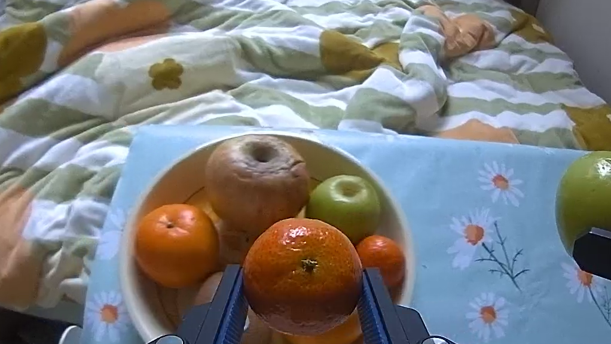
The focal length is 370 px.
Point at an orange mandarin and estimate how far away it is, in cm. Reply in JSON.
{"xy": [302, 275], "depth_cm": 9.8}
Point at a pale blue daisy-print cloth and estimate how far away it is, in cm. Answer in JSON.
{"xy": [485, 235], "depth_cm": 28.9}
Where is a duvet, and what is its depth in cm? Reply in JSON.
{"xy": [186, 68], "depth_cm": 62.6}
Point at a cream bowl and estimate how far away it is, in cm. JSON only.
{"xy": [383, 199], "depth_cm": 26.4}
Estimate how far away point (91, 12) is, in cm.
61.3
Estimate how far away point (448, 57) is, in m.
0.772
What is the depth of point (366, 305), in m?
0.100
